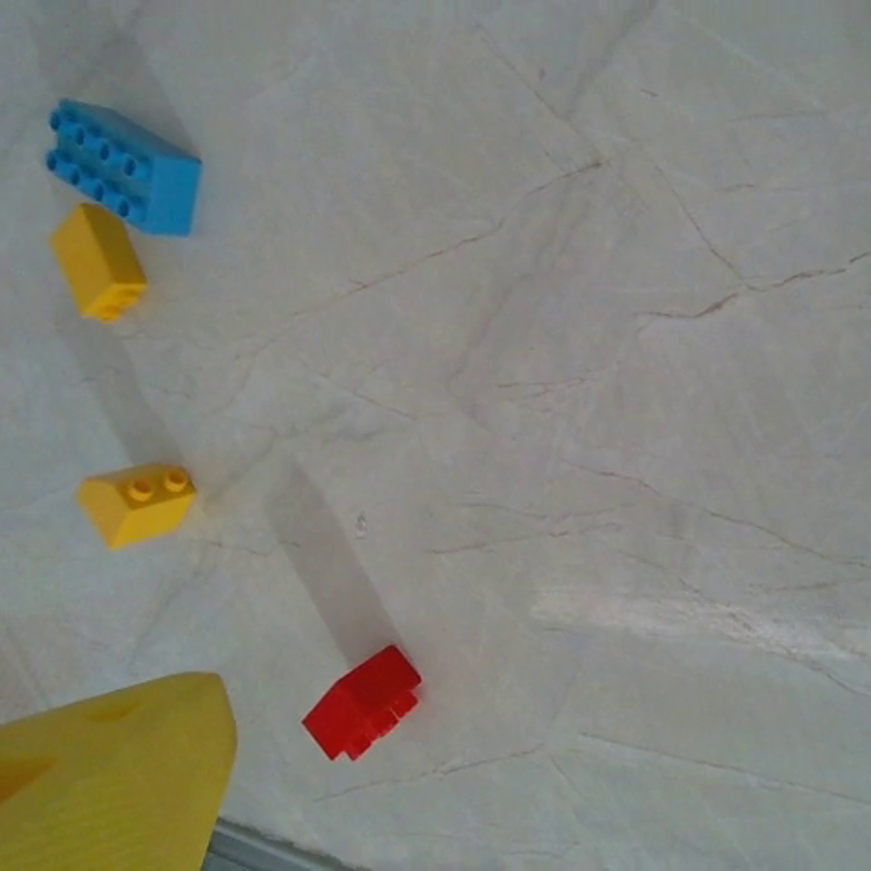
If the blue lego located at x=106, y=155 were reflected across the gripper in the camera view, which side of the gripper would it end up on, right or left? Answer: right
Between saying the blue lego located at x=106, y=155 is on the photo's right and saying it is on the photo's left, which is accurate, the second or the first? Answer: the second
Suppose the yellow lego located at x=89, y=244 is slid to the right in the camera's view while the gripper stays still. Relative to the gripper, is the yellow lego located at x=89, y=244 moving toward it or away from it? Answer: toward it
